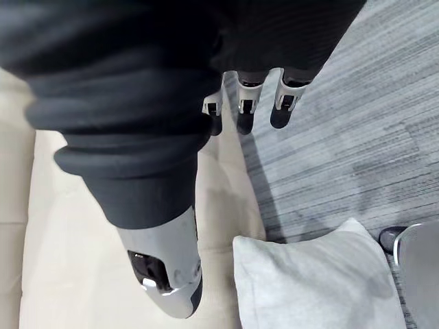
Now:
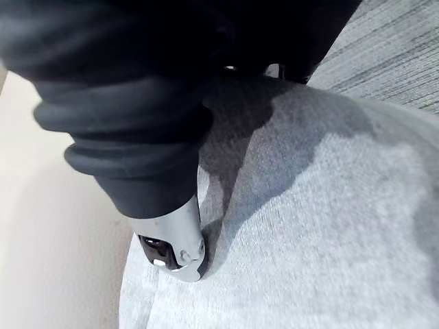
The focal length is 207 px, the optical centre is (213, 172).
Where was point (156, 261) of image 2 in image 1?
on the gripper
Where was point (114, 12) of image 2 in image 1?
on the gripper
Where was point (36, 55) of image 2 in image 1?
on the gripper
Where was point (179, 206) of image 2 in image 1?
on the gripper
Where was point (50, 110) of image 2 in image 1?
on the gripper
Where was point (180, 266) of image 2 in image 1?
on the gripper
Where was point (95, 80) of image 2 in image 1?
on the gripper
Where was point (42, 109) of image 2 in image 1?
on the gripper
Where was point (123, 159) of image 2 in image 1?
on the gripper
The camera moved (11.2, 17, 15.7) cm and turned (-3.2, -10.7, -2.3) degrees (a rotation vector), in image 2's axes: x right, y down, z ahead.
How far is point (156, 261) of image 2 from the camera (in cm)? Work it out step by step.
In image 1: it moves with the camera, so can't triangulate
Depth by eye ≈ 7.8 cm
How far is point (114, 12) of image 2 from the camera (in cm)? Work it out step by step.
In image 1: it moves with the camera, so can't triangulate
Depth by eye ≈ 3.1 cm
